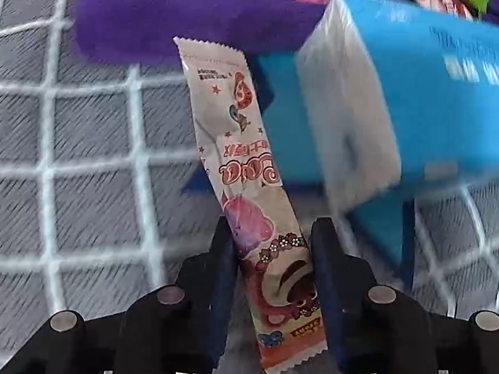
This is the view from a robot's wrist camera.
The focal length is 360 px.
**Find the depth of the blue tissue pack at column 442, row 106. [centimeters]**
The blue tissue pack at column 442, row 106 sits about 12.5 centimeters away.

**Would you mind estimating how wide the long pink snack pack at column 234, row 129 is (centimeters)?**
About 2.1 centimeters.

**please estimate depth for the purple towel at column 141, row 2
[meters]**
The purple towel at column 141, row 2 sits about 0.135 meters away.

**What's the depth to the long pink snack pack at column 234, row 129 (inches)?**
The camera is 4.7 inches from the long pink snack pack at column 234, row 129.

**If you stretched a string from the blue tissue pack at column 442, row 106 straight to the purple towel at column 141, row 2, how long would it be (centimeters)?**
The distance is about 12.9 centimeters.

